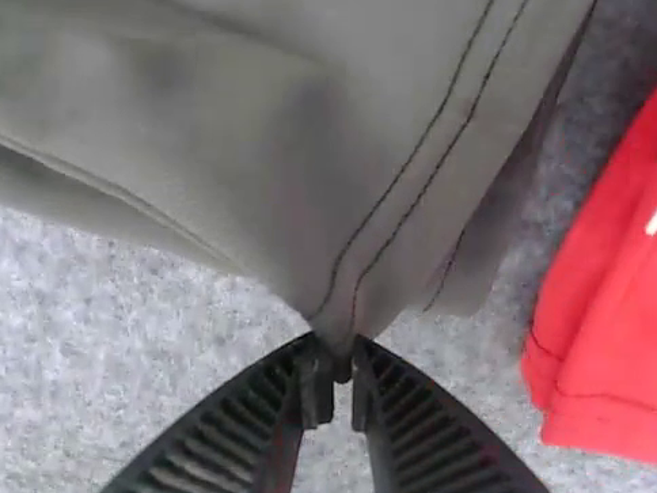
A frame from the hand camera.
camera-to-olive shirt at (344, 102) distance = 0.141 m
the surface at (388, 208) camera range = 0.143 m
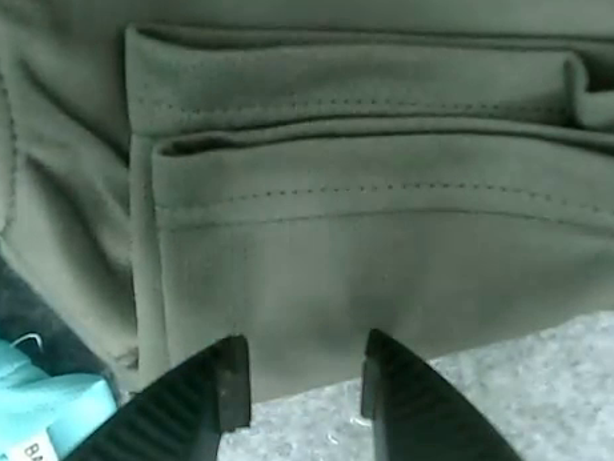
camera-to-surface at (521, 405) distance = 0.175 m
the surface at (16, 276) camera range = 0.137 m
